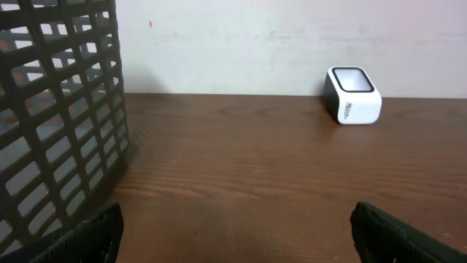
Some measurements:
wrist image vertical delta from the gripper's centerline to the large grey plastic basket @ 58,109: Up 0.3 cm
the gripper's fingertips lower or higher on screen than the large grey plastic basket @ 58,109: Lower
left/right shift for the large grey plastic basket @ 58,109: Left 14.6 cm
